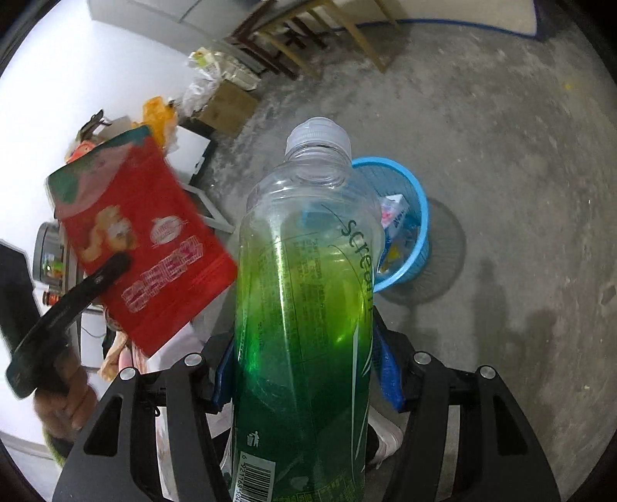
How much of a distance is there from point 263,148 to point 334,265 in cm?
109.5

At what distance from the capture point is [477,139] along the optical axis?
0.43 m

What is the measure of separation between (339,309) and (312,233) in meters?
0.03

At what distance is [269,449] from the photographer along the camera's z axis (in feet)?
0.22

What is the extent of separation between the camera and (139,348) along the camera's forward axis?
167 mm

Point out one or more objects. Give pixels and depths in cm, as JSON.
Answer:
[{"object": "green bottle", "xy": [305, 294], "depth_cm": 8.4}]

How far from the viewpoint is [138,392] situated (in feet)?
0.18

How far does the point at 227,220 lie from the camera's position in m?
1.11

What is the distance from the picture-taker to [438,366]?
6.6 centimetres

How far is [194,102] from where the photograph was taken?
1.08m

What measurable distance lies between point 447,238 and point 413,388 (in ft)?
1.64

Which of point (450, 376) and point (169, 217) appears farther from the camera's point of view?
point (169, 217)

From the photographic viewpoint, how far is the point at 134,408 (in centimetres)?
4.7

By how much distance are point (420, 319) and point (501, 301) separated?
0.19m

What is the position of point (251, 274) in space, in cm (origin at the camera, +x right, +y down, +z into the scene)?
(-2.1, 0.8, 9.2)

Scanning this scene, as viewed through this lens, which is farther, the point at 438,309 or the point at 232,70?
the point at 232,70

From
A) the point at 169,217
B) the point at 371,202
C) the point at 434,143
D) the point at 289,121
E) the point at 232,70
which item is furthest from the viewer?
the point at 232,70

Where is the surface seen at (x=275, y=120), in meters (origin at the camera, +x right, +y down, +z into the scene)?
(-0.145, -0.662, 1.031)
